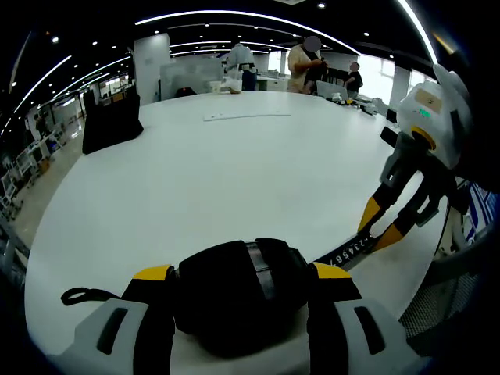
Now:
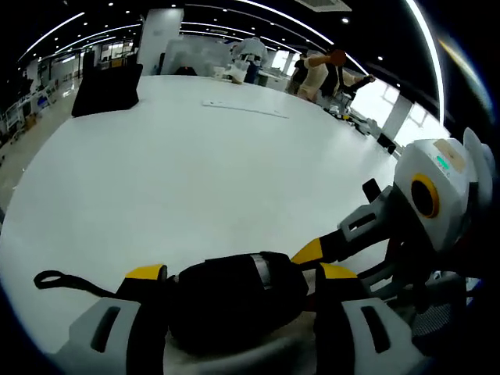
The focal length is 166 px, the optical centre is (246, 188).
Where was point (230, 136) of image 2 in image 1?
[235, 144]
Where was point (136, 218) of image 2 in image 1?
[152, 234]
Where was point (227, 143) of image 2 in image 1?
[233, 151]
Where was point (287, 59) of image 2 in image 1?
[281, 59]
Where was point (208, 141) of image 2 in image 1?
[214, 153]
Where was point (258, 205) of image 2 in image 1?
[269, 205]
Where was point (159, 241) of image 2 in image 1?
[175, 253]
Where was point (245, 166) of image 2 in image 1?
[253, 169]
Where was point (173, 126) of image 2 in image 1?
[179, 145]
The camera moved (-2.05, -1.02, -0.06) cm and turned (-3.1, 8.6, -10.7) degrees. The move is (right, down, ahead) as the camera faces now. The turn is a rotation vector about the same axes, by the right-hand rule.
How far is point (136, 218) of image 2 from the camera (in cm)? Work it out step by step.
In image 1: (152, 234)
Lens distortion: too large to triangulate
Depth ≈ 15.0 cm
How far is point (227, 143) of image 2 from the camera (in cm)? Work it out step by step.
In image 1: (233, 151)
Lens distortion: small
With the camera's turn undone = (233, 151) rotated by (3.1, -8.6, 10.7) degrees = (216, 136)
Parallax in x = 216 - 227 = -11 px
Pixels from centre = 216 - 246 = -30 px
Depth = (focal length × move right - pixels from centre × move ahead) / parallax = (166 × (-2.05) - (-30) × (-0.06)) / (-11) = (-340.3 - 1.8) / (-11) = -342.1 / (-11) = 31.1 cm
